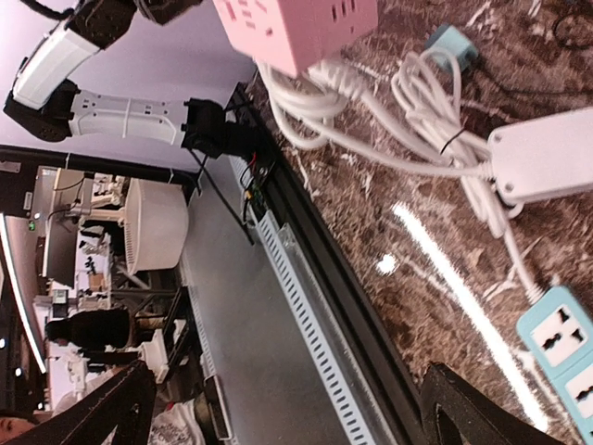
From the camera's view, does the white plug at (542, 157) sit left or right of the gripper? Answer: right
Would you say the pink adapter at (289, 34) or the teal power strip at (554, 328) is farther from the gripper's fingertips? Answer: the teal power strip
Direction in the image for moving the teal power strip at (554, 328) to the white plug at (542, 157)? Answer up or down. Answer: up
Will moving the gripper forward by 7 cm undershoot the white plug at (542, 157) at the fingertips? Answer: yes
